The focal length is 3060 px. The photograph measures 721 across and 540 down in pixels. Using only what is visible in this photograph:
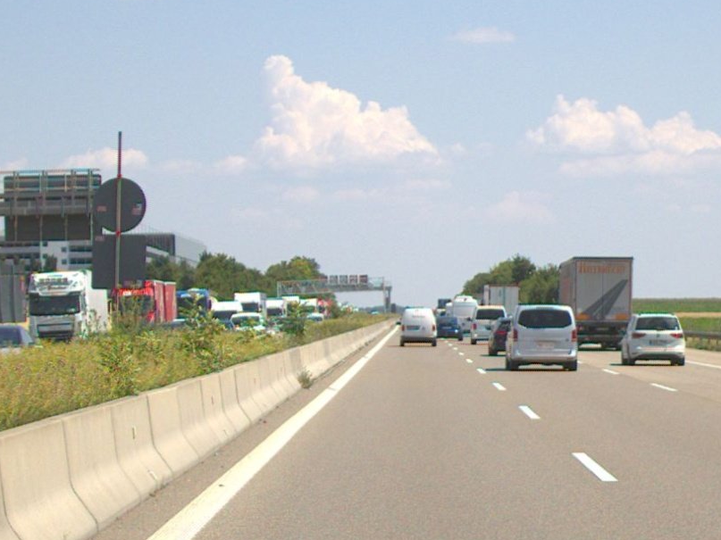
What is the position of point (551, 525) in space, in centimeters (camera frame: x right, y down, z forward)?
(142, 188, 2266)

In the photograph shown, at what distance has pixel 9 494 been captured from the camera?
681 inches

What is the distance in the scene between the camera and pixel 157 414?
88.0ft

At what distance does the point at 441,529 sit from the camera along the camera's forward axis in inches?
872

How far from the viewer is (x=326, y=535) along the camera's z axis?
70.6ft

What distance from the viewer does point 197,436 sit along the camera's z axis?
30.4 m

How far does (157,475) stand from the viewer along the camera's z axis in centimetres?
2535

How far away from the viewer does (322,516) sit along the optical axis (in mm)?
23739

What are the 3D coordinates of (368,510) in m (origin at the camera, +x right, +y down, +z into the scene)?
(0.07, 1.93, 24.65)

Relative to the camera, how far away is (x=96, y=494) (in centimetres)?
2128

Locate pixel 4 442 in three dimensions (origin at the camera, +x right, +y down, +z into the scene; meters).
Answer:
(-2.12, 1.02, 18.33)

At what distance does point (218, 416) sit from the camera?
3354 centimetres
